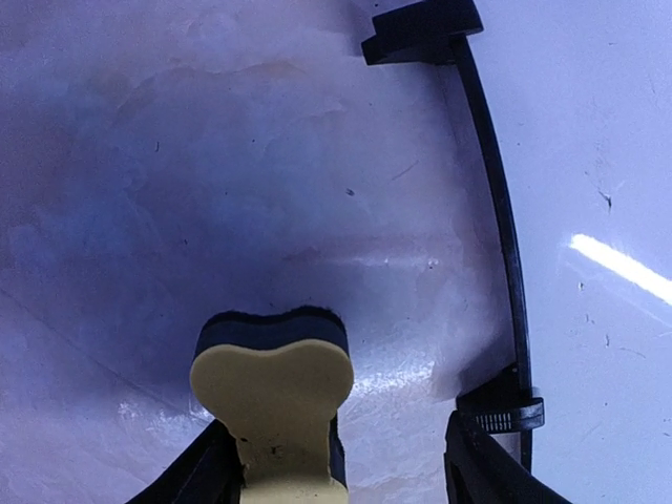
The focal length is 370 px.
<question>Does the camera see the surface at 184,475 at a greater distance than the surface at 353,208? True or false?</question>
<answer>false</answer>
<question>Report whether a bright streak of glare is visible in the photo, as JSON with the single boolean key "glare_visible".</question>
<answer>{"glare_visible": true}</answer>
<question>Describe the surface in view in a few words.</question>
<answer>Pale, glossy, scuffed surface</answer>
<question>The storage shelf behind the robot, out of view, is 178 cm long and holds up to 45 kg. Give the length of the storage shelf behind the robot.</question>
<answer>The storage shelf is 178 cm long.</answer>
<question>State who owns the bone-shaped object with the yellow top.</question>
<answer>I can't tell from the photo who owns it.</answer>
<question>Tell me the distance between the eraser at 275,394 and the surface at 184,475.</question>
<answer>about 1.1 inches</answer>
